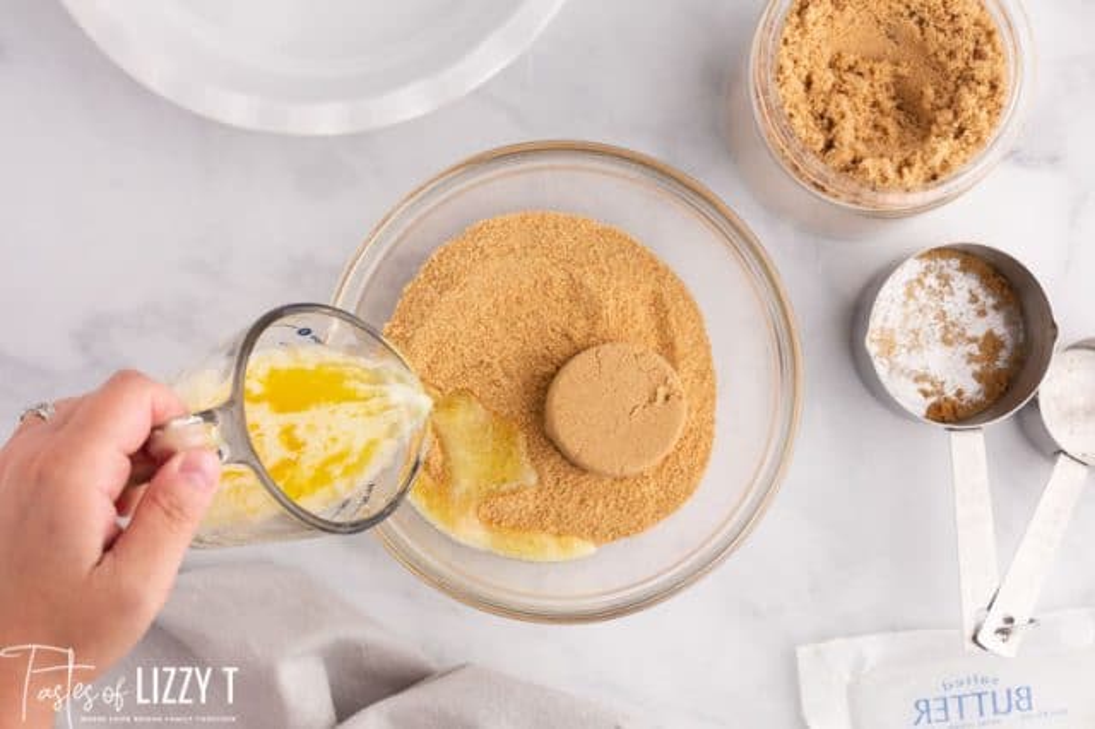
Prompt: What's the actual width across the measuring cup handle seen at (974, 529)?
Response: 0.017 m

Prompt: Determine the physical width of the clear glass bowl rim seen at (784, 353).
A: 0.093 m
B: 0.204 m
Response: B

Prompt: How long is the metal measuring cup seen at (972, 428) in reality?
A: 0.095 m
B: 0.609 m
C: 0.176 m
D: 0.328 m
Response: C

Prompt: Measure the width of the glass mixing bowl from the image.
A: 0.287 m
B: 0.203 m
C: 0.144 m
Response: B

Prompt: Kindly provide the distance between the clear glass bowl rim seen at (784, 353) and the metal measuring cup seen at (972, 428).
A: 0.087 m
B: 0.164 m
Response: A

